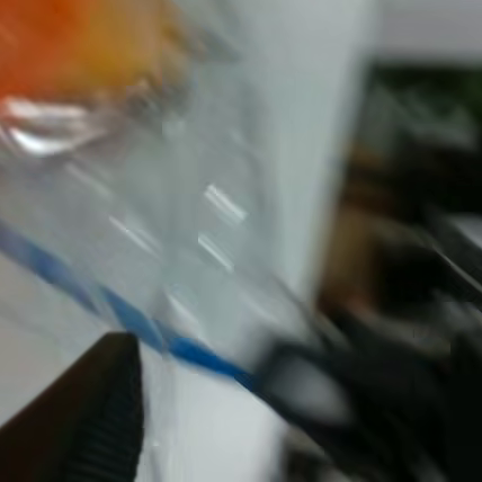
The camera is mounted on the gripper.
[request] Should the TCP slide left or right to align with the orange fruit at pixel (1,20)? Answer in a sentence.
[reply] From the hand's current position, the orange fruit at pixel (1,20) is to the left.
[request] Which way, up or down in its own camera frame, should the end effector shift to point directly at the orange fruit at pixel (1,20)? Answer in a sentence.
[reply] The gripper, to aim squarely at the orange fruit at pixel (1,20), must move in the image up.
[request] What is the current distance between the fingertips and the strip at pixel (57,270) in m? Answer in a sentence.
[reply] The strip at pixel (57,270) sits 0.176 m from the gripper's fingertips.
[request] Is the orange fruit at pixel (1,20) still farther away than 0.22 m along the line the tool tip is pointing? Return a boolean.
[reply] False
